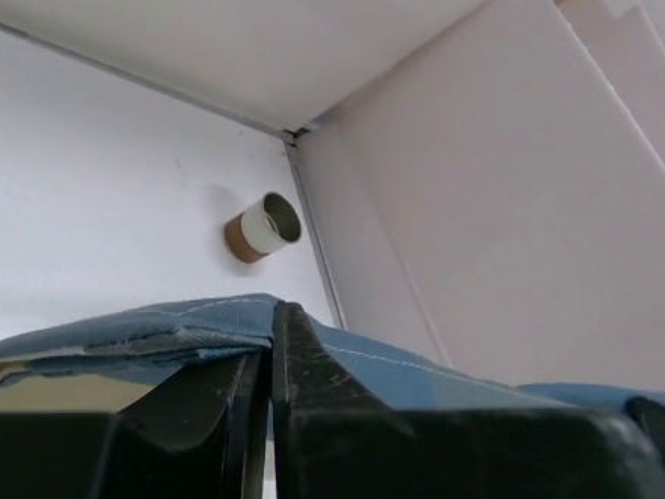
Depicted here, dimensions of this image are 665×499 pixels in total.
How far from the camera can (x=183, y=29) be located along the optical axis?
762 mm

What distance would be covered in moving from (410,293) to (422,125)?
0.278 metres

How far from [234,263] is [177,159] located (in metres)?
0.162

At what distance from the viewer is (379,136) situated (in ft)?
3.446

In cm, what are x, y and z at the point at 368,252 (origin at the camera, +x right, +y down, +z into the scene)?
(6.1, 0.5, 103.0)

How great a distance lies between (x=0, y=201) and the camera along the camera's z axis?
0.556m

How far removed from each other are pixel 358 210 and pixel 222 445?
992 millimetres

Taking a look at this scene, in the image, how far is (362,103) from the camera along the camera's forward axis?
107.5 cm

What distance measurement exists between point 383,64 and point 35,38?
52.7cm

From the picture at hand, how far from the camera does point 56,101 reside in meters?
0.667

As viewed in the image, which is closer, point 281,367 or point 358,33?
point 281,367

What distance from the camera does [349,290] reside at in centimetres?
102.5

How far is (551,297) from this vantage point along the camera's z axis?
84.3 centimetres

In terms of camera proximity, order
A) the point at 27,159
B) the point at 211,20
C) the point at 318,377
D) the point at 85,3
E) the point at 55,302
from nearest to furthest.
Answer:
the point at 318,377
the point at 55,302
the point at 27,159
the point at 85,3
the point at 211,20

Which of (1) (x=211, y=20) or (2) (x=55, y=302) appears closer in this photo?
(2) (x=55, y=302)

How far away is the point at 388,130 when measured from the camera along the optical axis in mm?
1038

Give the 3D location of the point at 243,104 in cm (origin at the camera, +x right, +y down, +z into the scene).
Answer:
(-14.7, -23.7, 95.9)

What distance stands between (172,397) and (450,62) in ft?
3.133

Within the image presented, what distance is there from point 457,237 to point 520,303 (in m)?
0.143

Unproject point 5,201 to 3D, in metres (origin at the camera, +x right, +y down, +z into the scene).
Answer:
(-0.322, -0.048, 0.559)

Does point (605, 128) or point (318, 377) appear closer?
point (318, 377)

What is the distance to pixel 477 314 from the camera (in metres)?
0.913

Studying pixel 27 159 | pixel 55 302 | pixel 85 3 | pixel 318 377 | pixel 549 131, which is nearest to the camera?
pixel 318 377
